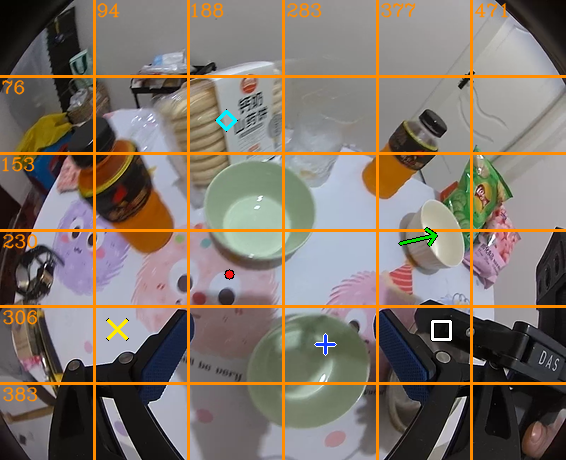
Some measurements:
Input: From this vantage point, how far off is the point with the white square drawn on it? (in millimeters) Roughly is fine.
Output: ~92mm
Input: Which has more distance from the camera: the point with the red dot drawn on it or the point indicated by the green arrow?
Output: The point indicated by the green arrow
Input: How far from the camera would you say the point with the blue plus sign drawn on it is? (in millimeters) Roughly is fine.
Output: ~238mm
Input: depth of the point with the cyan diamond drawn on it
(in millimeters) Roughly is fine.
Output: ~198mm
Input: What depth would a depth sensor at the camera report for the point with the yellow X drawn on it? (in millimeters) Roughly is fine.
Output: ~193mm
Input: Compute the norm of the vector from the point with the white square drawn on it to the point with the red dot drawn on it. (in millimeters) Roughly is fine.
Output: ~218mm
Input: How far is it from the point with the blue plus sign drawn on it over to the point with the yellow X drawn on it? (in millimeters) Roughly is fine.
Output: ~257mm
